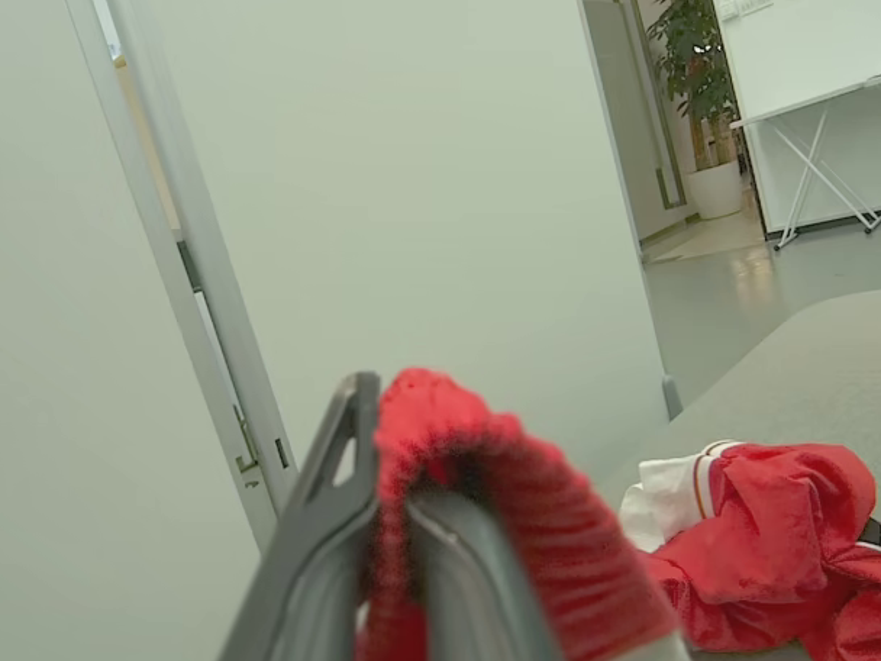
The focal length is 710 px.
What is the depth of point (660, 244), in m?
4.67
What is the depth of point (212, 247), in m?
0.77
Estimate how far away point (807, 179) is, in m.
3.55
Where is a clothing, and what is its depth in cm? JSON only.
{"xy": [777, 563], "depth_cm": 40.4}
